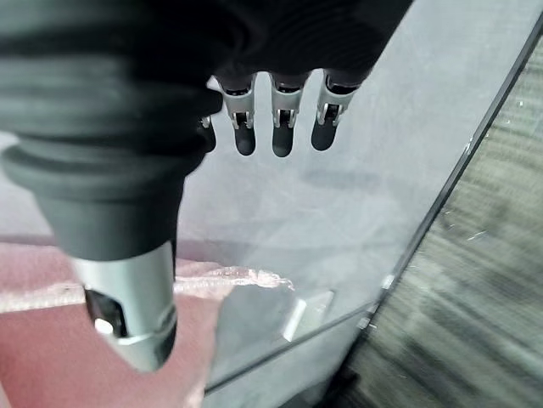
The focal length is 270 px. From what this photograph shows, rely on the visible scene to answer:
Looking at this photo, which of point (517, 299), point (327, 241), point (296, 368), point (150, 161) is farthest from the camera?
point (296, 368)

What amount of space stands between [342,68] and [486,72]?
21.50 inches

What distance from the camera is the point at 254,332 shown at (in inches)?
18.00

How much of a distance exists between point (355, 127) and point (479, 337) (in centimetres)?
59.2

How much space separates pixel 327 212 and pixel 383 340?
574 millimetres

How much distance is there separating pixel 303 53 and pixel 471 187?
0.696 m

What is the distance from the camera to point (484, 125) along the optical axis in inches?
21.93

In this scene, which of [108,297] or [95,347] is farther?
[95,347]

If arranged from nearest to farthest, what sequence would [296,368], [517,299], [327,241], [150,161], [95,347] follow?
[150,161] < [95,347] < [327,241] < [517,299] < [296,368]

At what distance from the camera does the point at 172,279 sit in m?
0.094

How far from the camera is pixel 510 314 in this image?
1.824 feet

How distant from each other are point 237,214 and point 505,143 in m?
0.616

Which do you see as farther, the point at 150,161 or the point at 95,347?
the point at 95,347

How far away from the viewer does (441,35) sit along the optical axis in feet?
1.109

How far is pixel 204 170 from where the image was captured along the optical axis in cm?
23.9

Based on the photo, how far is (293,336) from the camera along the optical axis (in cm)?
56.5

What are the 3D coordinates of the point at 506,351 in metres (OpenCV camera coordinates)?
(0.524, 0.282, 0.561)

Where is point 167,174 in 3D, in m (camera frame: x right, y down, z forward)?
(-0.025, -0.012, 0.073)

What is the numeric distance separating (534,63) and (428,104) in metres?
0.341

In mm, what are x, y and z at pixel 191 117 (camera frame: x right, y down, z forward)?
(-18, -27, 71)

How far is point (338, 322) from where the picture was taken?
0.687 m

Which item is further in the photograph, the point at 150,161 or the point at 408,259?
the point at 408,259

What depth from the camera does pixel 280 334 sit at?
0.521 metres
